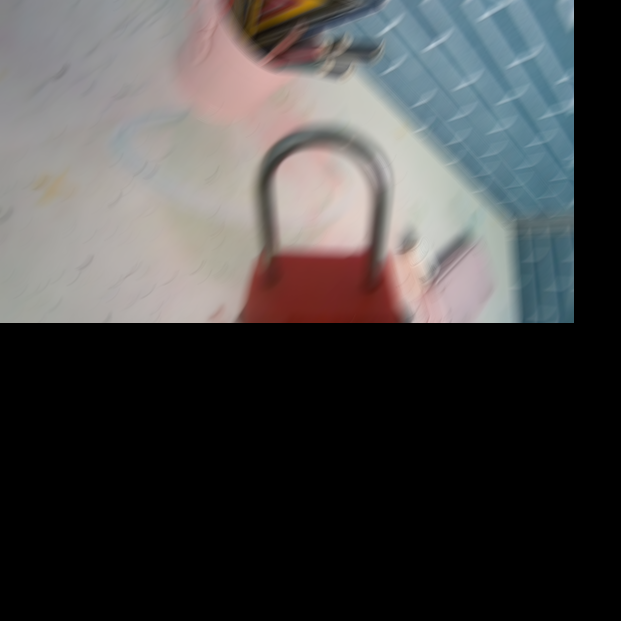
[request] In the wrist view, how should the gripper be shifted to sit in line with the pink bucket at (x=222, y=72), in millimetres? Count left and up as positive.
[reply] [76, 29]
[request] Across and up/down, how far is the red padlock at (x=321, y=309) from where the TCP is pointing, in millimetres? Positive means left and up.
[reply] [-1, 23]
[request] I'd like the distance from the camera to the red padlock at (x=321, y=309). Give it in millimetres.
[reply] 71
